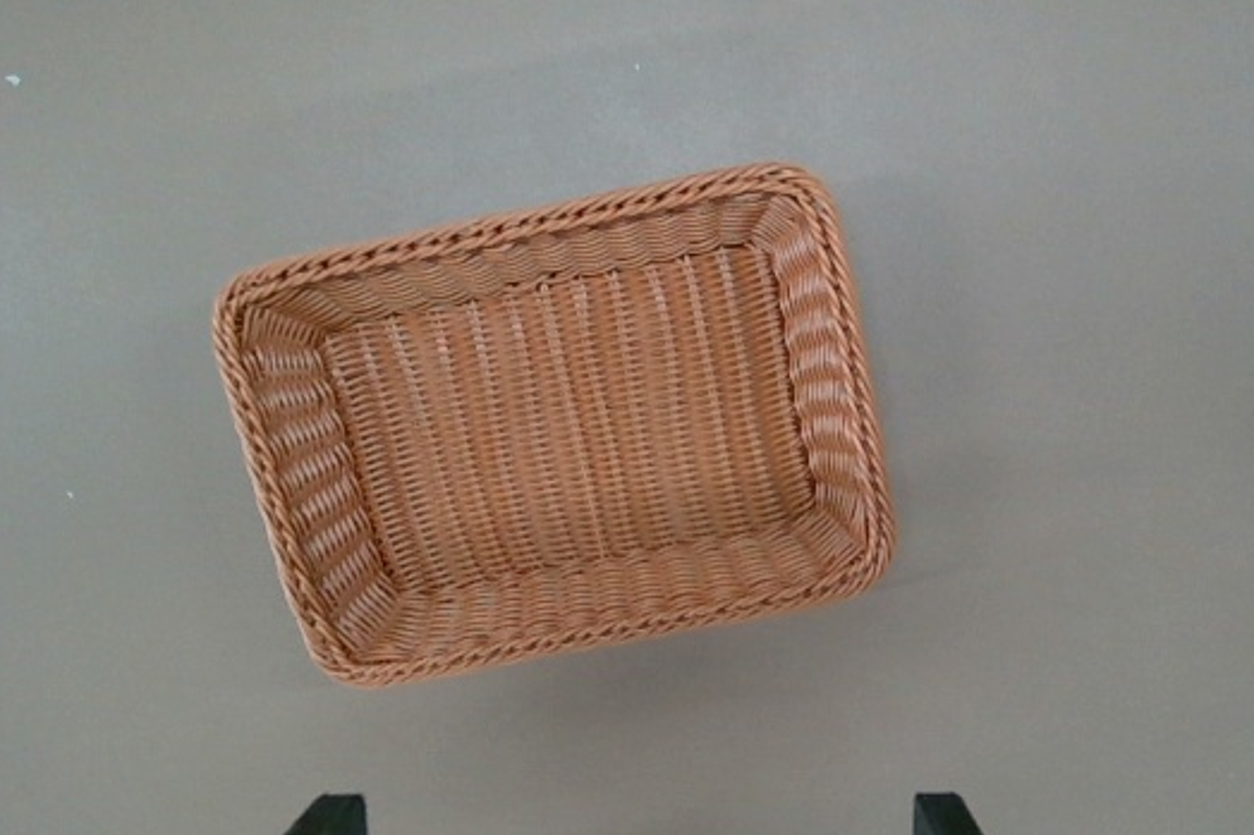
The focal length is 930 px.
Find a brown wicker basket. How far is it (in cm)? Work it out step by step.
Location: (575, 424)
Endpoints: (257, 490), (864, 367)
Apparent span = √((864 - 257)² + (490 - 367)²) = 619 px
True span ≈ 33.9 cm
Depth = focal length × true span / apparent span = 930 × 33.9 / 619 = 50.9 cm
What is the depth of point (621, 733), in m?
0.60
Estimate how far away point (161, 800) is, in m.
0.60
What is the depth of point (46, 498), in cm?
56.4
